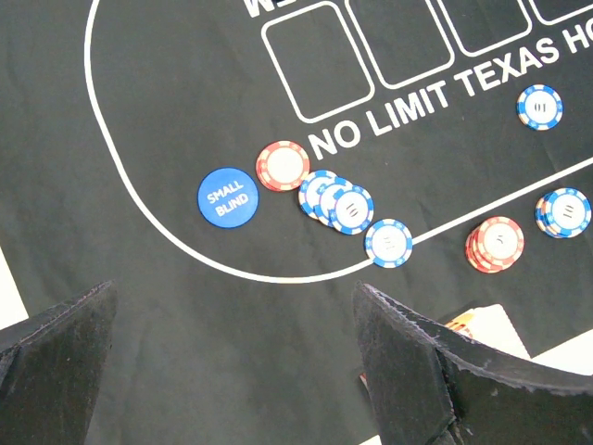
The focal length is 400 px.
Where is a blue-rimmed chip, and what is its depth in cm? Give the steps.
Location: (539, 104)
Endpoints: (540, 84), (540, 130)
Apparent span = 130 - 84 = 46 px
Actual span ≈ 4.0 cm
Distance = focal length * actual span / apparent span = 400 * 4.0 / 46 = 34.8 cm
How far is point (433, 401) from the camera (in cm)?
8.4
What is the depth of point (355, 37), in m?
0.34
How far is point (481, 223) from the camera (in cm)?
33.3
